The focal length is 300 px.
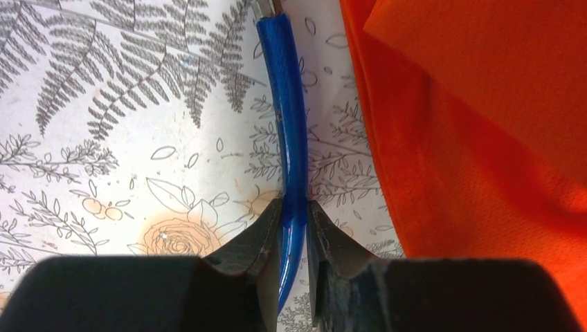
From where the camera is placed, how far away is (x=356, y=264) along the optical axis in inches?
2.81

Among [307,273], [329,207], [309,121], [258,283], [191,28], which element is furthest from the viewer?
[307,273]

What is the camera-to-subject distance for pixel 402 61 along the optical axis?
11.0 centimetres

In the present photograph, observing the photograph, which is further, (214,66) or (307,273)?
(307,273)

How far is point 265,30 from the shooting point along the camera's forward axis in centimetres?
10.8

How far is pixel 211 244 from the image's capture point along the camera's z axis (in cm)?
16.3

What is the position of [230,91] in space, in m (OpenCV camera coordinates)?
(-0.027, -0.032, 0.124)

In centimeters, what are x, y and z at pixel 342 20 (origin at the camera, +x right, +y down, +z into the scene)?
(1.8, -5.6, 11.3)

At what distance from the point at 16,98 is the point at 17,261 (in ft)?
0.319

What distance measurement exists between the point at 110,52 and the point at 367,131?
0.354 feet

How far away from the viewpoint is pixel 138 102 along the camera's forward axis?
0.406 feet

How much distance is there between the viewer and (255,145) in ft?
0.446

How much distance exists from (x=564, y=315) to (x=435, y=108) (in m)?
0.094

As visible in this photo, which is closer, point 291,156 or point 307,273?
point 291,156

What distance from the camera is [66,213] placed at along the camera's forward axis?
5.86 inches

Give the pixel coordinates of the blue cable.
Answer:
(285, 83)

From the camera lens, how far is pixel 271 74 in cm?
11.6
